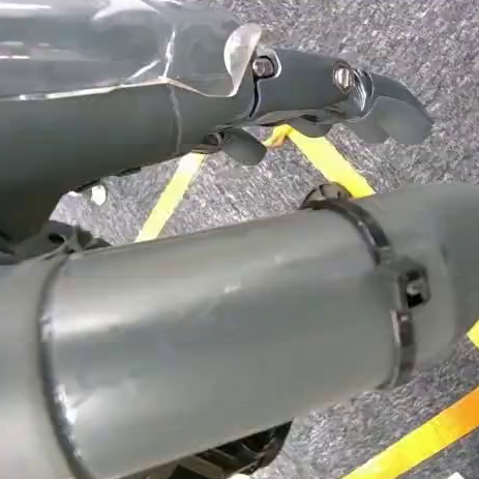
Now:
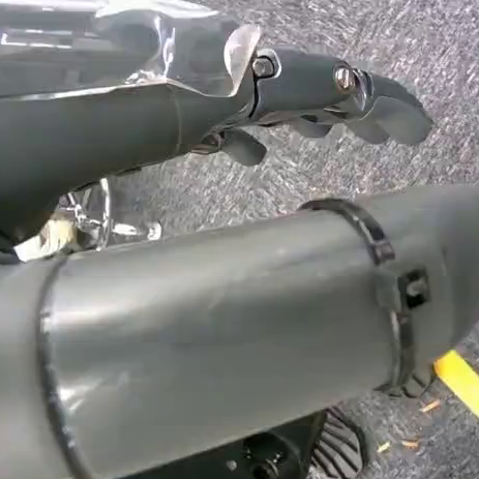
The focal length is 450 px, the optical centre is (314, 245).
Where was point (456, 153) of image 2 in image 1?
[470, 62]
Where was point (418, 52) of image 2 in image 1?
out of view
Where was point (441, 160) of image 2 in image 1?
[452, 70]
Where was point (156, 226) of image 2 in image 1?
hidden
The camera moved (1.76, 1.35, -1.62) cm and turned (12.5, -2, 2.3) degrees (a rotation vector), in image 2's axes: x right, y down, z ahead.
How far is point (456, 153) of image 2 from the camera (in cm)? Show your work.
Same point in image 1: (470, 62)
Lens distortion: small
With the camera's turn undone = (470, 62) rotated by (-12.5, 2, -2.3) degrees = (472, 161)
Disparity in x = 472 - 456 = 16 px
Pixels from centre = 472 - 314 = 158 px
Depth = (focal length × move right - pixels from centre × move ahead) / disparity = (450 × 1.76 - 158 × (-1.62)) / 16 = (792 - (-255.96)) / 16 = 1047.96 / 16 = 65.5 cm
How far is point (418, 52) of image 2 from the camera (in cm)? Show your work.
Same point in image 1: out of view, so can't triangulate
Depth by eye ≈ 69.6 cm
